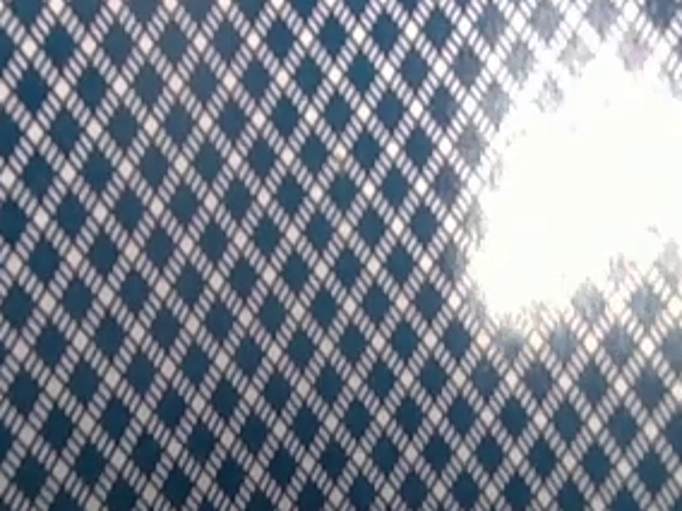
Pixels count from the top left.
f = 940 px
Seen from the camera, the spot at (92, 116) lies at a depth of 66 millimetres.
The distance between the lens and the spot at (639, 195) is 64 millimetres.
The spot at (210, 454) has a depth from the camera of 70 millimetres.
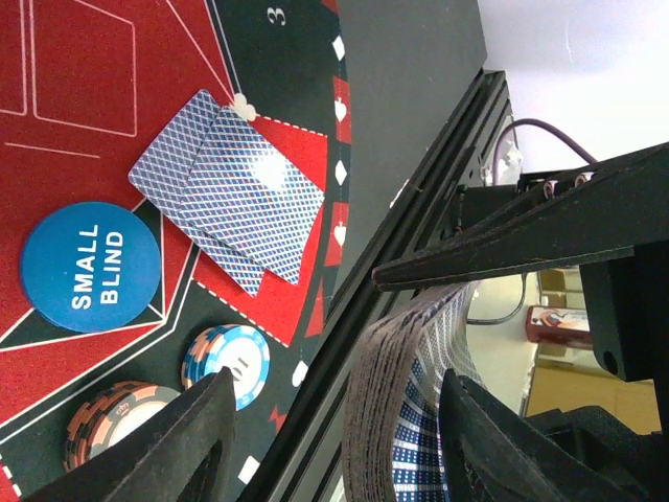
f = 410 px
Seen from the camera, the spot at (143, 99) lies at a depth of 167 millimetres.
The distance between the lens and the spot at (152, 126) is 170 millimetres.
The spot at (269, 314) has a depth from the camera of 226 millimetres.
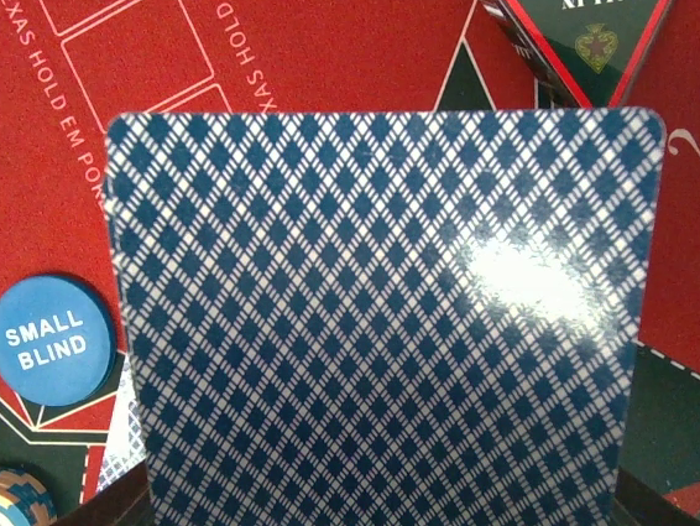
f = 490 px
Seen from the camera, the spot at (34, 404) lies at a depth of 184 millimetres.
The distance between the lens and the spot at (8, 146) is 176 millimetres.
The spot at (221, 412) has a depth from the camera of 60 millimetres.
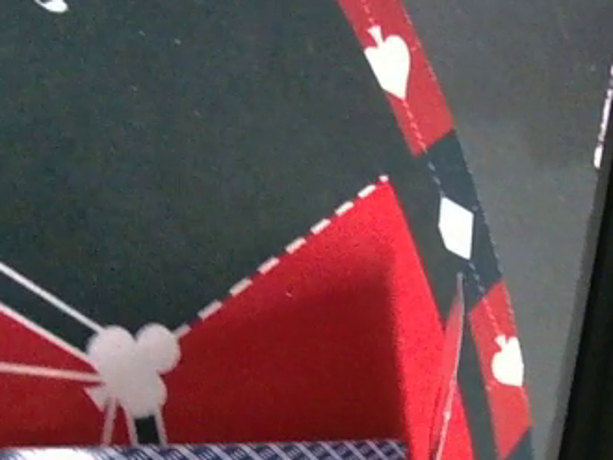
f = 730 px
Seen from the camera, the spot at (136, 32) lies at a depth of 132 millimetres.
The distance between the lens and the spot at (491, 138) is 193 millimetres.
The spot at (129, 381) has a depth from the camera of 126 millimetres.
